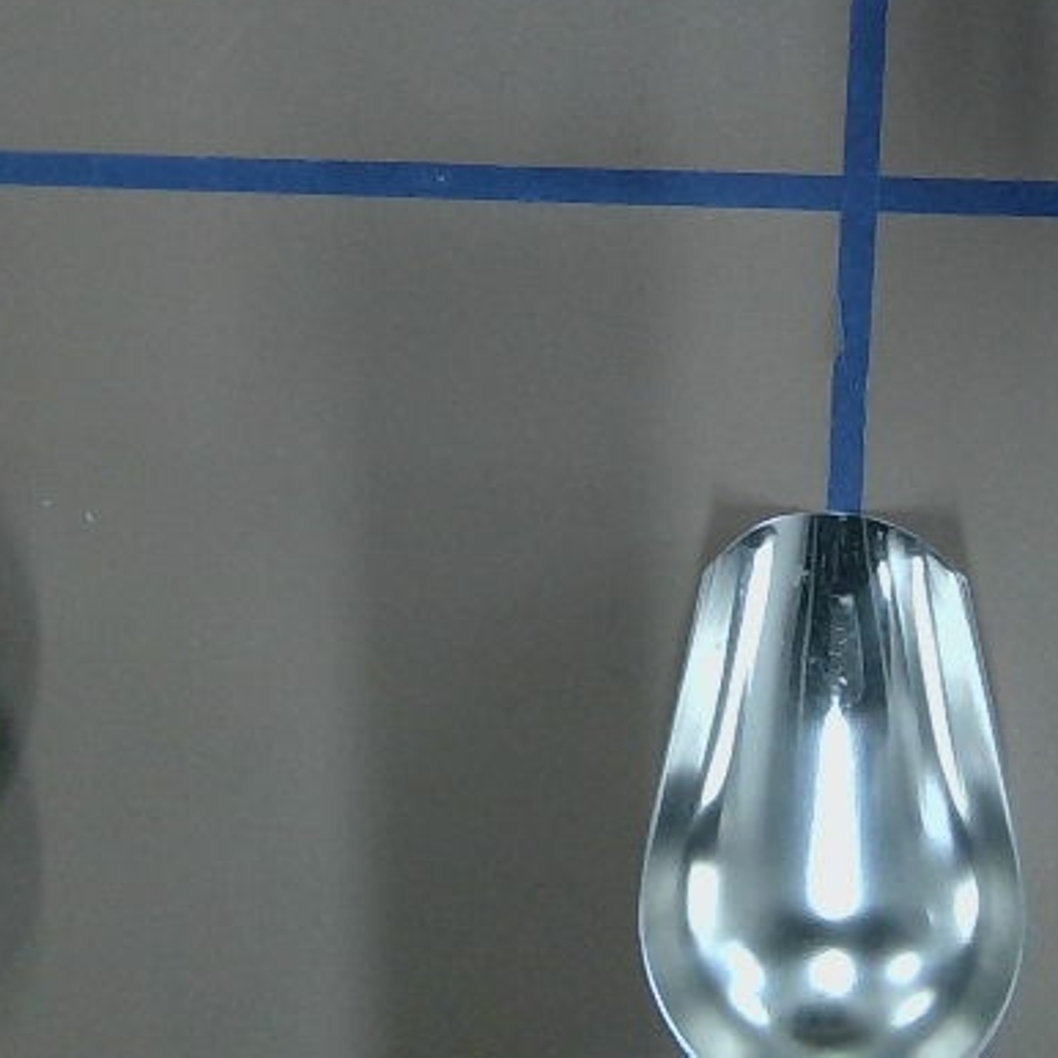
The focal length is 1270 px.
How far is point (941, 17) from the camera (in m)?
0.351
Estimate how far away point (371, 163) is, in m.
0.363
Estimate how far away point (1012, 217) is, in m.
0.351
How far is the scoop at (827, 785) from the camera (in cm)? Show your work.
Physical span ≈ 9.1 cm
Endpoints: (661, 785), (1004, 785)
Span in the image = 1004 - 661 = 343 px
Distance = focal length × physical span / span in the image = 1270 × 9.1 / 343 = 33.7 cm
